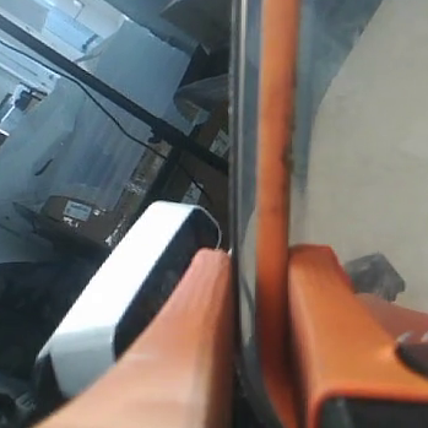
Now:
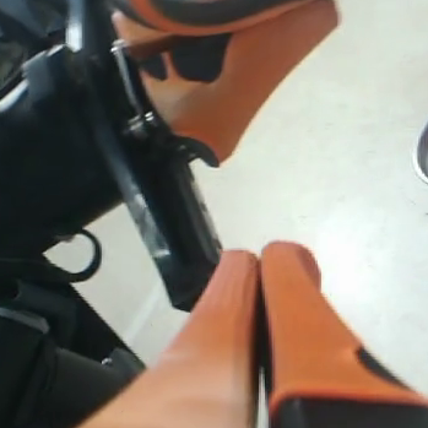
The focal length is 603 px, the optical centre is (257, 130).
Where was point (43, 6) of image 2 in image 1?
[188, 102]
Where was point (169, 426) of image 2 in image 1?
on the gripper
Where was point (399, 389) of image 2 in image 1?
on the gripper
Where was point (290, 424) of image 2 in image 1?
on the gripper
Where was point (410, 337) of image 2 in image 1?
out of view
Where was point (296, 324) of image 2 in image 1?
on the gripper
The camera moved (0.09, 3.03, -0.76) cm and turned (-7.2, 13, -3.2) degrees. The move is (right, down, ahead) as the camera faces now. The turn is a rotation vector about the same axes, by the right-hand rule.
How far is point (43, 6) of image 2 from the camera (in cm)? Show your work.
Match in image 1: (188, 102)
Lens distortion: small
With the camera's turn undone = (188, 102) rotated by (7.2, -13, 3.2) degrees = (45, 13)
Shift in y = 13 - 6 = 7 px, too small to triangulate
Depth by eye ≈ 201.8 cm
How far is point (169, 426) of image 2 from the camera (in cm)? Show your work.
Match in image 1: it moves with the camera, so can't triangulate
Depth by eye ≈ 6.3 cm
